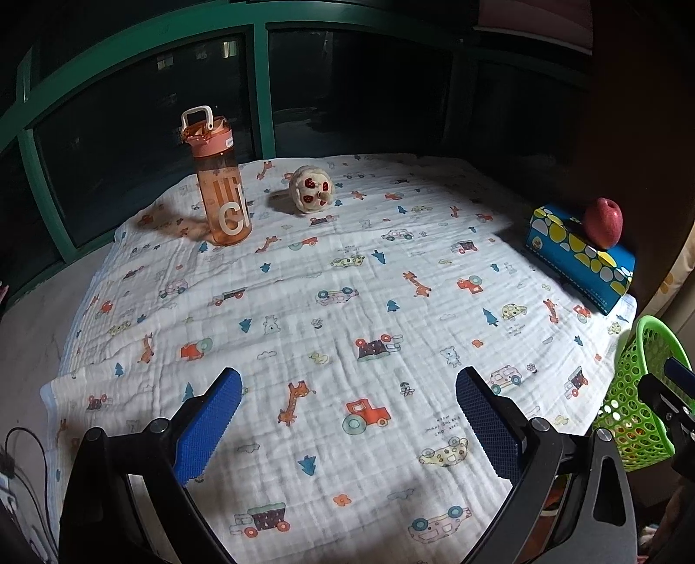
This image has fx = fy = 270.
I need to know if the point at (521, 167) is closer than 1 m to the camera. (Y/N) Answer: Y
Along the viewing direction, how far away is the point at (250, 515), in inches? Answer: 6.3 in
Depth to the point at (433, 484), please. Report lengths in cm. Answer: 18.2 cm
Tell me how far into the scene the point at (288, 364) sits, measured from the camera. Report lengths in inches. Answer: 10.8 in
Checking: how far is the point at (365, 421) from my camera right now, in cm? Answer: 23.1 cm
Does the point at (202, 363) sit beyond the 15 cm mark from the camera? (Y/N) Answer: Y
